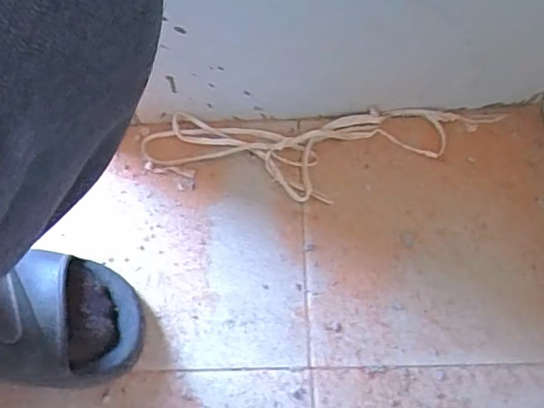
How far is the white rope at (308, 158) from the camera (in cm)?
54.7
